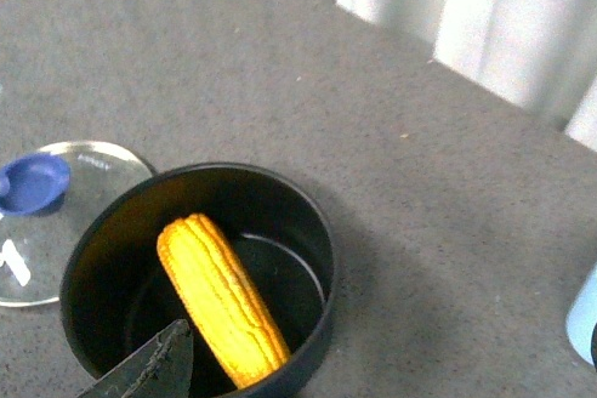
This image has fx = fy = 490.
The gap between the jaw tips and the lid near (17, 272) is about 400 millimeters.
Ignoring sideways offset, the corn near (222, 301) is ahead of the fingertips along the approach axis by 179 millimeters.
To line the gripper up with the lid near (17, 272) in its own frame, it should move 279 millimeters left and 159 millimeters down.
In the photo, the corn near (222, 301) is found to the left of the gripper.
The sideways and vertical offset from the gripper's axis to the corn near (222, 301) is 95 millimeters left and 139 millimeters down.
